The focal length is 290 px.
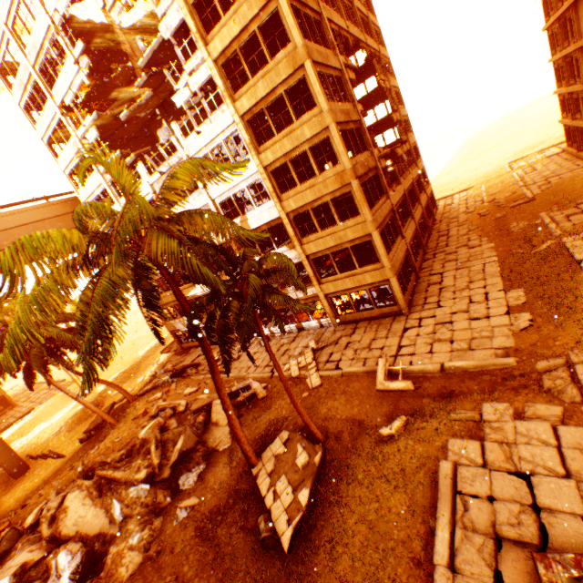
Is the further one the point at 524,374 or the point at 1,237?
the point at 1,237

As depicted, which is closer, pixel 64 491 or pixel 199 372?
pixel 64 491

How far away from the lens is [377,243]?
1675cm

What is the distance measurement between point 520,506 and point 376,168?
18271mm

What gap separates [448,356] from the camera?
13266 millimetres

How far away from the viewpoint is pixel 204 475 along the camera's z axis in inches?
517

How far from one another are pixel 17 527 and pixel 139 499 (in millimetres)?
6845

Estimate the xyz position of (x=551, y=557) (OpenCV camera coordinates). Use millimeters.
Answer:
(4848, 4967, 5434)

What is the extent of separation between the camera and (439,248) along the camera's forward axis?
82.5ft

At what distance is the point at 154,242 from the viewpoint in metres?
7.34

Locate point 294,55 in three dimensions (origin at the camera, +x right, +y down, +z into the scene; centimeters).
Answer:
(15, -1147, 1415)

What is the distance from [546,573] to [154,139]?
38307 mm

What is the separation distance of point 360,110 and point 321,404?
18490 millimetres

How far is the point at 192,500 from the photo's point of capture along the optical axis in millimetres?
12062

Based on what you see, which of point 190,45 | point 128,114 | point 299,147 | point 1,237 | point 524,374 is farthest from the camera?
point 1,237

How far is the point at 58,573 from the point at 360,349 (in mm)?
15871

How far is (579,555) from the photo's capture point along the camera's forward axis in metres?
5.33

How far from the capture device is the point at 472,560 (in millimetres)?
6336

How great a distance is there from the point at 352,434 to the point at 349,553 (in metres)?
4.28

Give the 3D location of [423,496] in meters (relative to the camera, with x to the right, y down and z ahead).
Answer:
(3.65, 5.70, 8.09)

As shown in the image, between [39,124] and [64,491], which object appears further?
[39,124]

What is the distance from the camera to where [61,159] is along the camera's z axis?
2656cm

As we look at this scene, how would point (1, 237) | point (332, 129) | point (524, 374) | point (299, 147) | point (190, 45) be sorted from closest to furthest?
1. point (524, 374)
2. point (332, 129)
3. point (299, 147)
4. point (190, 45)
5. point (1, 237)
